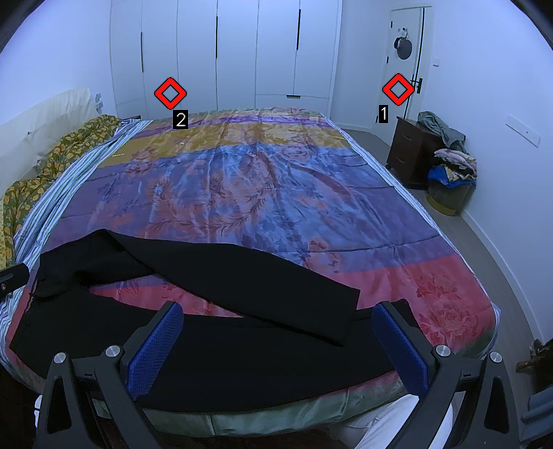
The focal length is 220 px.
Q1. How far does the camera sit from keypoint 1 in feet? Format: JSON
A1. {"result_ft": 6.9}

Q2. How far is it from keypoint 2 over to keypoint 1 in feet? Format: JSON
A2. {"result_ft": 8.6}

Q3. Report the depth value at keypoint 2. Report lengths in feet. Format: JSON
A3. {"result_ft": 5.9}

